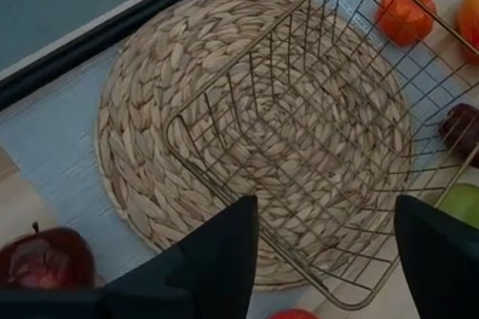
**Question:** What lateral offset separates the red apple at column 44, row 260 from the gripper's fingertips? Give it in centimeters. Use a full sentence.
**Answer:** The side offset from the fingertips to the red apple at column 44, row 260 works out to 22.4 cm to the left.

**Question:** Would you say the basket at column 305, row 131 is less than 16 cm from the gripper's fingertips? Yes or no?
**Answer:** no

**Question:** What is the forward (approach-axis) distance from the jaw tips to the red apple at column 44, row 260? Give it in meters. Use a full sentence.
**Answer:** The red apple at column 44, row 260 lies ahead of the gripper tips, along the gripper axis, by 0.179 m.

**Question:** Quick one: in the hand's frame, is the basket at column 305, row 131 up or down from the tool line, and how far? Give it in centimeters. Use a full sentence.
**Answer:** The up/down offset of the basket at column 305, row 131 from the tool axis, in gripper coordinates, is 8.8 cm down.

